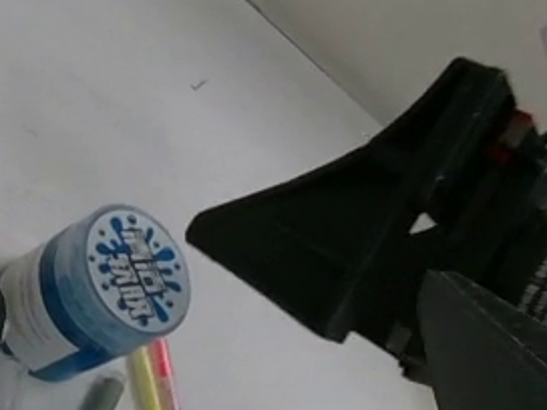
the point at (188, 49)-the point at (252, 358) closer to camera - The point at (252, 358)
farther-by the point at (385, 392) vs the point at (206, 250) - 30.6 centimeters
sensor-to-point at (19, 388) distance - 35.2 centimeters
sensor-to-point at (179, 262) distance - 36.9 centimeters
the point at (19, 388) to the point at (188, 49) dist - 30.5 centimeters
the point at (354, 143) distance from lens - 72.7 centimeters
